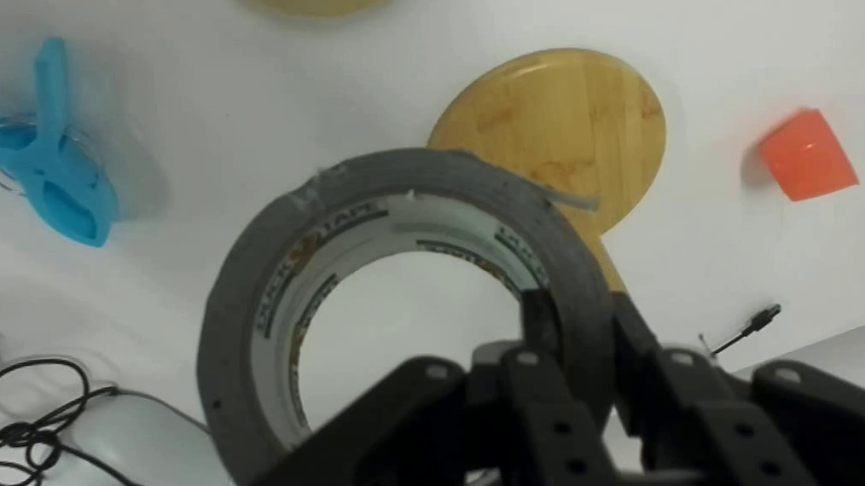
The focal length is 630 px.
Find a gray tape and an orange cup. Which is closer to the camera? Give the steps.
Gray tape: pixel (400, 200), depth ≈ 16.4 cm
Orange cup: pixel (805, 158), depth ≈ 42.2 cm
Depths: 16.4 < 42.2
Closer to the camera: gray tape
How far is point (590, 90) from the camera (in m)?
0.379
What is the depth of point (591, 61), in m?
0.367
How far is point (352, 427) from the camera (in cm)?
10.5
